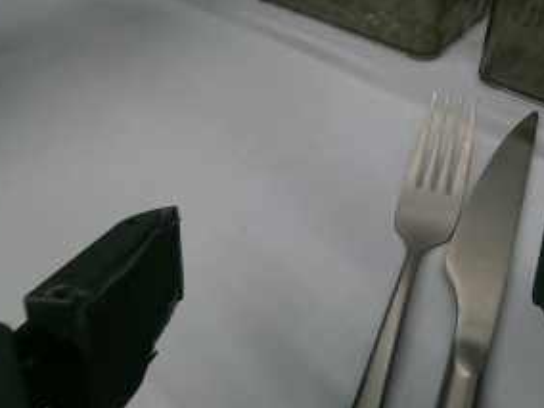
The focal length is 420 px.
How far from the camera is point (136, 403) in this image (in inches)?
5.41

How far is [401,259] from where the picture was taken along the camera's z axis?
0.147 m

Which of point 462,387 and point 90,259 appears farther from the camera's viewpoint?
point 462,387

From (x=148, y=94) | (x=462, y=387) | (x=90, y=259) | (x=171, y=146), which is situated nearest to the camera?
(x=90, y=259)

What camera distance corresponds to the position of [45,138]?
237mm

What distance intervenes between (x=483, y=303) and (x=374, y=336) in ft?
0.122

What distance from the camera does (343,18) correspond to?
240 mm

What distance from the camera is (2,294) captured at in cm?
17.6

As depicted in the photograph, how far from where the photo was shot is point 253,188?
0.183m

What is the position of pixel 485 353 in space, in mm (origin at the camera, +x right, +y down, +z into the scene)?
(64, 45, 118)

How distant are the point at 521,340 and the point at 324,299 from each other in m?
0.063

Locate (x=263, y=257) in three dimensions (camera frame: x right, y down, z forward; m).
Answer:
(-0.003, 0.020, 0.160)

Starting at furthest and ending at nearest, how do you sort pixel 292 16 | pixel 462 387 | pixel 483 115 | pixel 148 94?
pixel 292 16, pixel 148 94, pixel 483 115, pixel 462 387

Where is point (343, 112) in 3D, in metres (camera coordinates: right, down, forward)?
(0.036, -0.045, 0.202)

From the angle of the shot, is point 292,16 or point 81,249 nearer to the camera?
point 81,249

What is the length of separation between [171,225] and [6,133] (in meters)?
0.212

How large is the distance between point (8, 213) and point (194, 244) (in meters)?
0.097

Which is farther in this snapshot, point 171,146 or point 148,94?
point 148,94

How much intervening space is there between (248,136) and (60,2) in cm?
25.3

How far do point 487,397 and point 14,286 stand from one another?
0.177 metres

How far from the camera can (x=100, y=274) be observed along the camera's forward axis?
0.065 m

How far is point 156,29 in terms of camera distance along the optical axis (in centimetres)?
29.3

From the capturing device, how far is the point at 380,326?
0.134m
